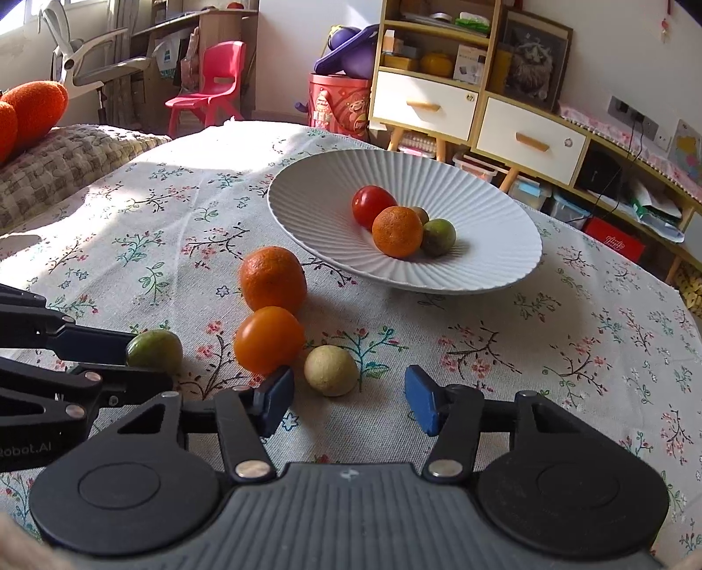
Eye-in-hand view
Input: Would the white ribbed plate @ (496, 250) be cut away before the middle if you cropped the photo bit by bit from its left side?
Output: no
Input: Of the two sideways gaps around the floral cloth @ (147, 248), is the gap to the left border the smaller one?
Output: yes
